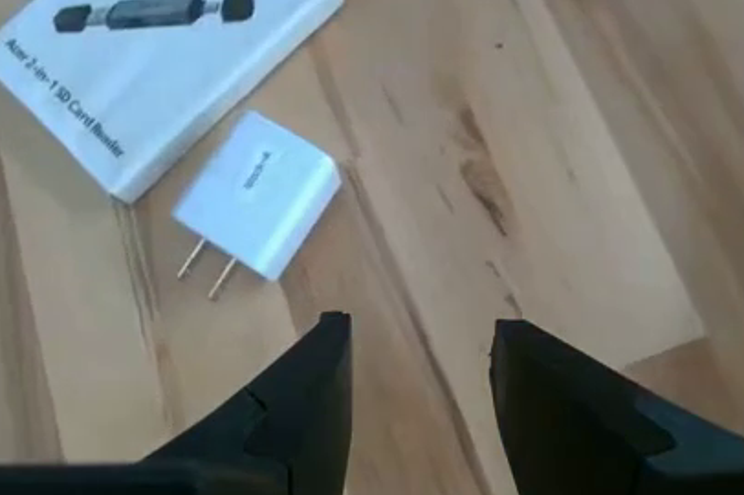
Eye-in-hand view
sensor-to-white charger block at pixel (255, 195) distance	7.6 inches
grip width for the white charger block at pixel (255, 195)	1.6 inches
